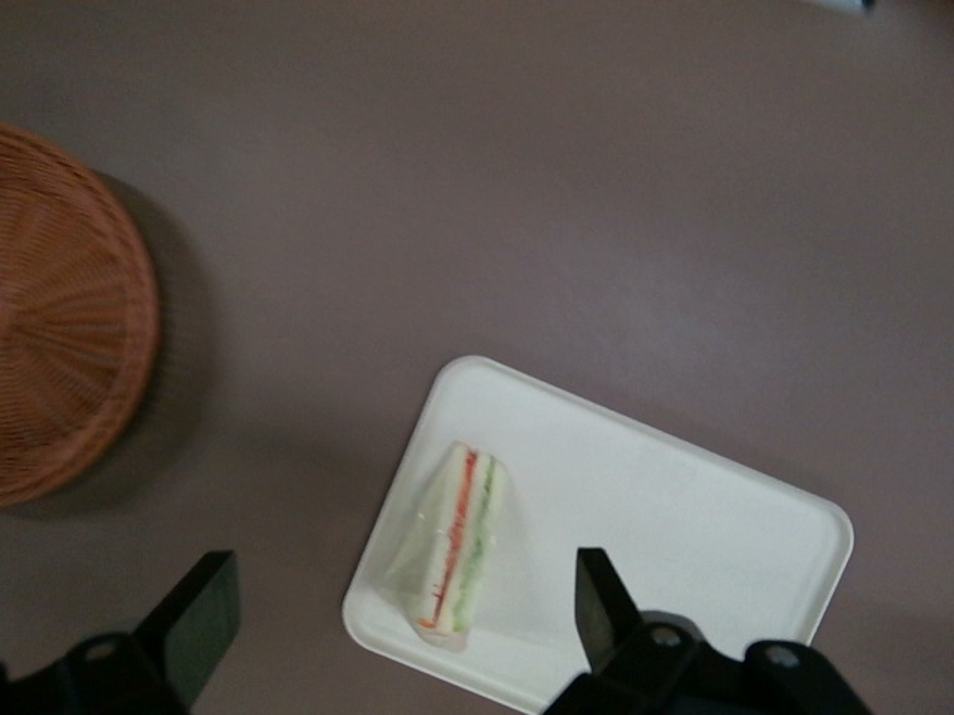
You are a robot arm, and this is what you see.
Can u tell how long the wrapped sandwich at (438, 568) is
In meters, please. 0.168 metres.
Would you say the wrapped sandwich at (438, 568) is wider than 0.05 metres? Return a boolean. True
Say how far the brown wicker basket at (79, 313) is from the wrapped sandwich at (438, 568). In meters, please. 0.366 metres.
